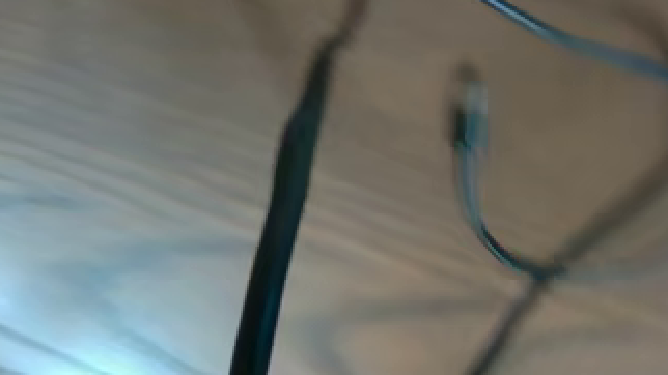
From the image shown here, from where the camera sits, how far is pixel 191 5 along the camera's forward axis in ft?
0.909

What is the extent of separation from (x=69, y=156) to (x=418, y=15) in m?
0.162

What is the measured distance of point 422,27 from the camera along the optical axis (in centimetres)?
31.2

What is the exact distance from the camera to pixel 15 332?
273mm

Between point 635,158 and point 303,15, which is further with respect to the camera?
point 635,158

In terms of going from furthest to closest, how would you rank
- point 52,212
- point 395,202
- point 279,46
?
point 395,202, point 279,46, point 52,212

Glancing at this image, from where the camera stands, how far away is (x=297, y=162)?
304 mm

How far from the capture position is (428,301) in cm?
33.8

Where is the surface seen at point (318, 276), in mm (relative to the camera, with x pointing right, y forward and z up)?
(-8, 316, -42)

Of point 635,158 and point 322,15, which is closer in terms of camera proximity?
point 322,15

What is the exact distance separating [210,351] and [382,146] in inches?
4.84

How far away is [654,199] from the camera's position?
0.371 meters

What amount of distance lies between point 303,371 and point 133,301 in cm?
9.0

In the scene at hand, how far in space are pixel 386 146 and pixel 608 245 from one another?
13.5cm

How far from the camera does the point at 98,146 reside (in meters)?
0.273

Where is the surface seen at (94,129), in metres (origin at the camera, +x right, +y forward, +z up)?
(-0.099, 0.271, 0.024)

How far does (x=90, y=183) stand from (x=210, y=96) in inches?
2.47

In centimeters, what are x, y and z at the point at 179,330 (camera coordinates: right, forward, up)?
(-7.1, 29.8, -6.5)

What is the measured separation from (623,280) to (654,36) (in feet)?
0.399

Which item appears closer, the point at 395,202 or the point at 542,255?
the point at 395,202

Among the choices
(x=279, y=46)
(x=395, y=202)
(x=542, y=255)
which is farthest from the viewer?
(x=542, y=255)

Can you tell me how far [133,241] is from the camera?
0.284 m

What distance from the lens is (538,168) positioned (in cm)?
34.5
